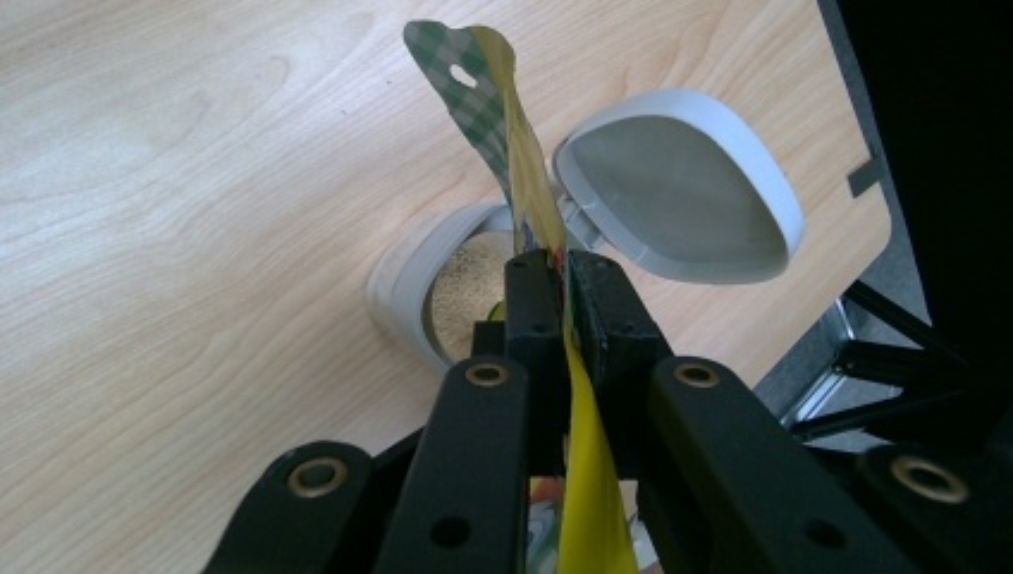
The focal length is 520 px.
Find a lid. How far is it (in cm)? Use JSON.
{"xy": [672, 185], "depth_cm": 17.1}
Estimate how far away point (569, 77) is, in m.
0.318
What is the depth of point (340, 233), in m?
0.267
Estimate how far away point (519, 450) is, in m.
0.062
